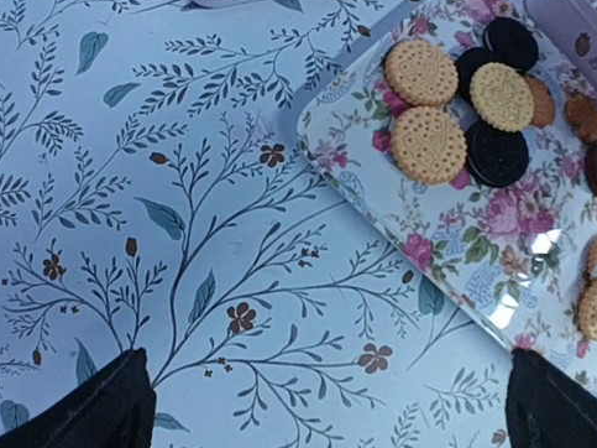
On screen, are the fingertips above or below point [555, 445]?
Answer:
above
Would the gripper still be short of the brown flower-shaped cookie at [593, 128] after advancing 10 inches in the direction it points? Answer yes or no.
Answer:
no
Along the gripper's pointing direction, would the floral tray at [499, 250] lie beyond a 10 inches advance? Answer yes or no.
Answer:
no
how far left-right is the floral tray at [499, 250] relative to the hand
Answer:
4.2 inches to the right
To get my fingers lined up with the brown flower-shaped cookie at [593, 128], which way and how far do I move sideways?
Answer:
8.0 inches to the right
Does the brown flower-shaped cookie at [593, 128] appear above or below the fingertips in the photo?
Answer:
above
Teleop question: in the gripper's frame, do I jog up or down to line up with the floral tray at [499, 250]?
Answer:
down
